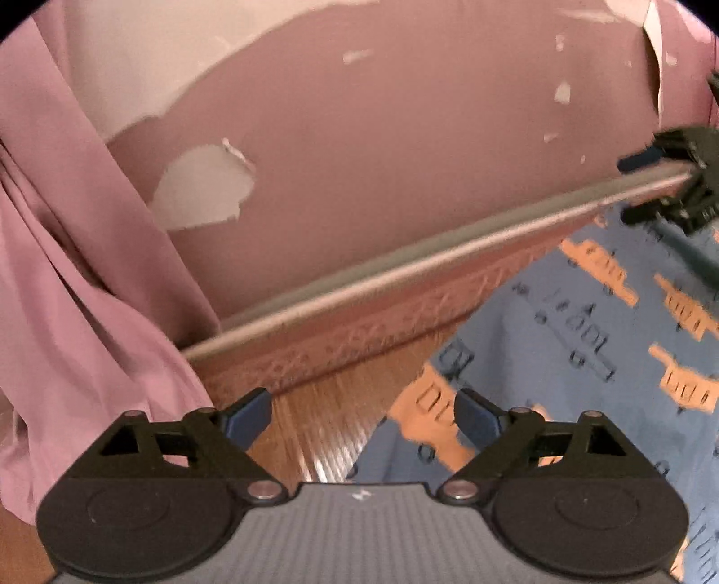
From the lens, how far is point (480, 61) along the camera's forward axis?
22.2cm

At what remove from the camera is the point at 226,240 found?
0.824ft

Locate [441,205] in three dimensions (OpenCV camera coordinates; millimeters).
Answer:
(77, -99, 303)

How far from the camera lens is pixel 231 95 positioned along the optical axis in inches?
7.33

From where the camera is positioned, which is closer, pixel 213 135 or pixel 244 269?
pixel 213 135

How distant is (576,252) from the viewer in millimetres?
225

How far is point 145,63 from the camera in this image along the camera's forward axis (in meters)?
0.14

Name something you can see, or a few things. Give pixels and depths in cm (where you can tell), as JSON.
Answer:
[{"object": "pink curtain", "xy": [81, 279], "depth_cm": 14.0}, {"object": "grey rail", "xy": [405, 265], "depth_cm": 24.2}, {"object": "dark teal strip", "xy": [692, 256]}]

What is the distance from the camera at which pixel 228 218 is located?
24.3 centimetres

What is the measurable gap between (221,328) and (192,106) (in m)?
0.16

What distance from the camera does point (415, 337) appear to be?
0.643ft

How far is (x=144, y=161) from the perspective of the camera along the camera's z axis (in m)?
0.19

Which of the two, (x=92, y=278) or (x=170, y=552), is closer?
(x=170, y=552)

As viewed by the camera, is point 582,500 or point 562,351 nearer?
point 582,500

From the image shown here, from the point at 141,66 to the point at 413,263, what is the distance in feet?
0.82

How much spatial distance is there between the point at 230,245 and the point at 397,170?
15.4 centimetres

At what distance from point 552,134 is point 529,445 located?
0.36 m

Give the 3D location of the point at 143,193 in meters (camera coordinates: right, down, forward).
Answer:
(-0.164, -0.086, 0.201)
